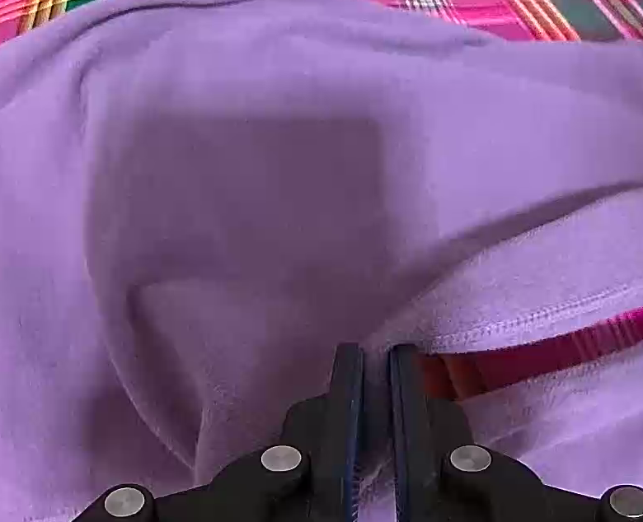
Between the point at (490, 17) and the point at (23, 131), which is further from where the shot was taken?
A: the point at (23, 131)
B: the point at (490, 17)
Answer: B: the point at (490, 17)
I need to know if the point at (80, 338) is closer than 7 cm to the camera.
A: No
B: Yes
Answer: A: No
Does the point at (404, 112) lie farther from the camera than the point at (229, 384)?
A: No
B: Yes
Answer: B: Yes
The point at (404, 112) is how far from the point at (80, 338)?
A: 4.7 cm
B: 8.2 cm
C: 14.4 cm
D: 25.2 cm
Answer: C: 14.4 cm
